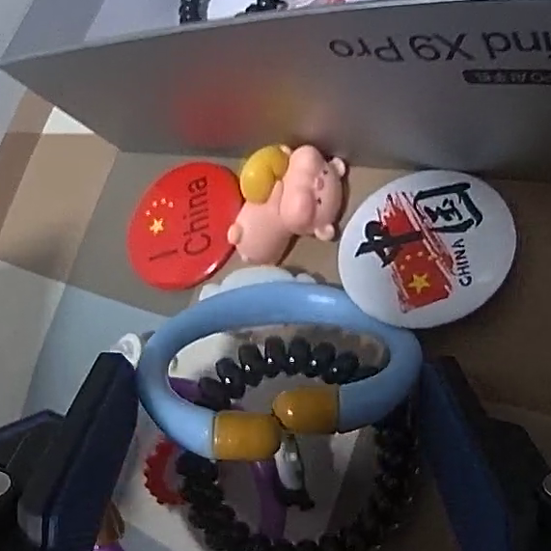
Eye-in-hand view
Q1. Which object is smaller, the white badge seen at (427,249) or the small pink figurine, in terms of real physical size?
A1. small pink figurine

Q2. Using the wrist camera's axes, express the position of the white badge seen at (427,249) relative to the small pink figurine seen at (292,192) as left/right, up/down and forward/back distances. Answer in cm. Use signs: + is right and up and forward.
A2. (3.0, -1.3, -1.5)

